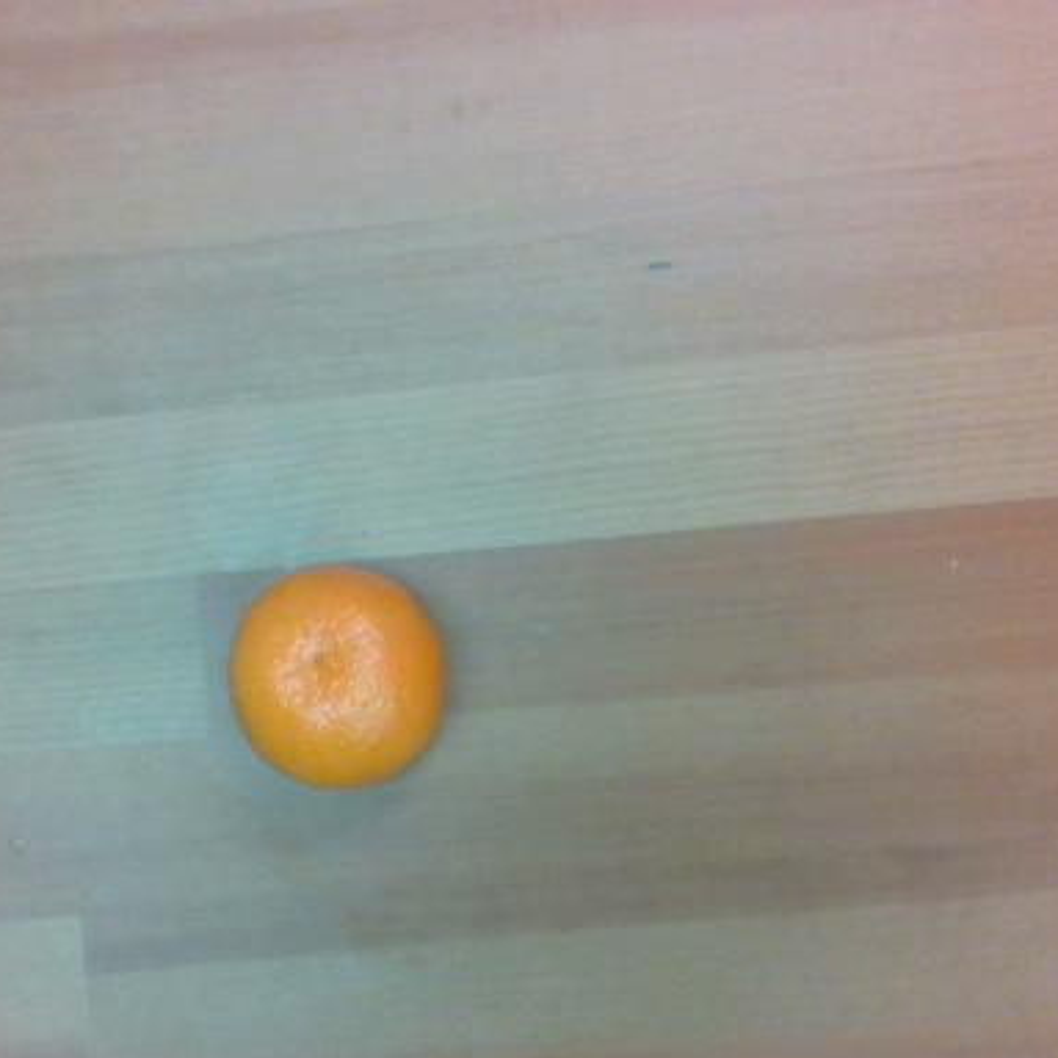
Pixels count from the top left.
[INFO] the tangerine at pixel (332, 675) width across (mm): 50
